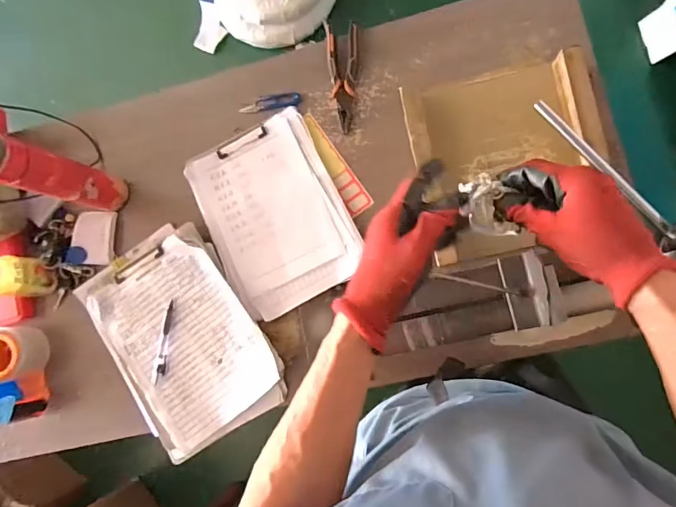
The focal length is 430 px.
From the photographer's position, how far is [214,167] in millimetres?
756

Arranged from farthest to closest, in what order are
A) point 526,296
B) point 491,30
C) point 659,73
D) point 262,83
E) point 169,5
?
point 169,5 → point 659,73 → point 262,83 → point 491,30 → point 526,296

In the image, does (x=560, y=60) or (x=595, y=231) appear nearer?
(x=595, y=231)

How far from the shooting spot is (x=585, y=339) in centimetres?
61.1

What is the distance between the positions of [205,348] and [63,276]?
11.83 inches

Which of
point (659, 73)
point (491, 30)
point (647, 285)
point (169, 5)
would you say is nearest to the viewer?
point (647, 285)

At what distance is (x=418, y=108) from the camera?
0.640 m

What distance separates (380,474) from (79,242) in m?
0.676

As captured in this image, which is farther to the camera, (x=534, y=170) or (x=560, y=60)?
(x=560, y=60)

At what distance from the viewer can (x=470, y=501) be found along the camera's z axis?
0.903 ft

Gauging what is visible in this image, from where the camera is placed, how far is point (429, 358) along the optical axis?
700 mm

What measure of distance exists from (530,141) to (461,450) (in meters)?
0.513

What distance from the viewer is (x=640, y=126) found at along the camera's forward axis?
131.2 cm

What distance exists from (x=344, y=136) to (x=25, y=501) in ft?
4.625

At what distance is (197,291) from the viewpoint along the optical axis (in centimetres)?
72.2

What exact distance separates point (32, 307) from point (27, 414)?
0.182 meters

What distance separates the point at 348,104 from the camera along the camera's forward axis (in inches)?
28.42

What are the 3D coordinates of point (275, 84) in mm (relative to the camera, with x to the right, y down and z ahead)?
(-133, -369, 952)

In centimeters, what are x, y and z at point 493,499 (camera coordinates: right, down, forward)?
(10.0, 15.7, 26.5)

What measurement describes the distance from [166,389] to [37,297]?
0.947ft

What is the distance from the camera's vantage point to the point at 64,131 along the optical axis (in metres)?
0.822

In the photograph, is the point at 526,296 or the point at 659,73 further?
the point at 659,73

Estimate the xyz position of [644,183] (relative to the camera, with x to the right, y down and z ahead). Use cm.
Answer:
(100.3, -23.0, 131.2)
